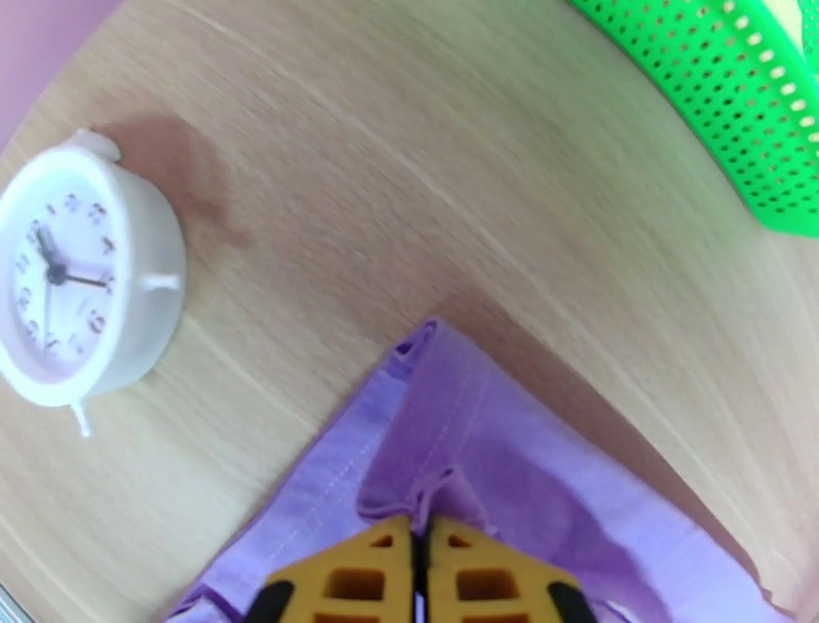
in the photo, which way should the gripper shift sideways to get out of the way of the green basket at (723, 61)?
Left.
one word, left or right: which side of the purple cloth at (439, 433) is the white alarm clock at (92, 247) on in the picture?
Left.
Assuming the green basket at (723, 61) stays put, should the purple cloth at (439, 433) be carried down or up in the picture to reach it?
Up.
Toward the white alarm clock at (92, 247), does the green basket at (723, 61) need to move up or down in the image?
Down.
